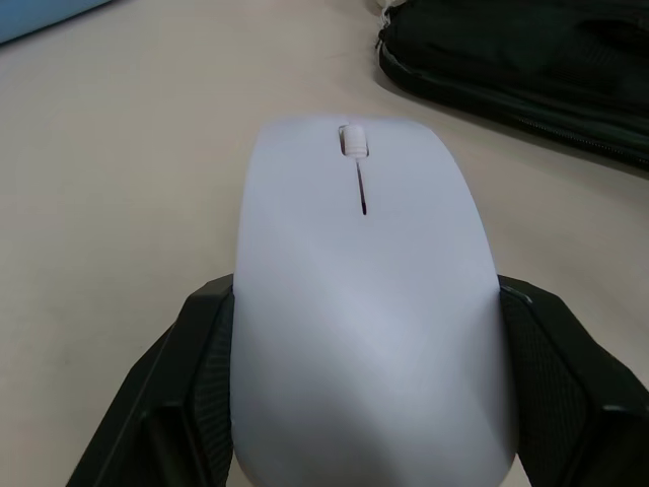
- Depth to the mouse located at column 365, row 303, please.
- 7.6 centimetres
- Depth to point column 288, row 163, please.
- 10.2 centimetres
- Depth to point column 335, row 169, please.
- 10.1 centimetres
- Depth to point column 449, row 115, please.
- 25.4 centimetres
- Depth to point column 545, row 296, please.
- 7.6 centimetres
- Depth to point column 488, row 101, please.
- 23.6 centimetres
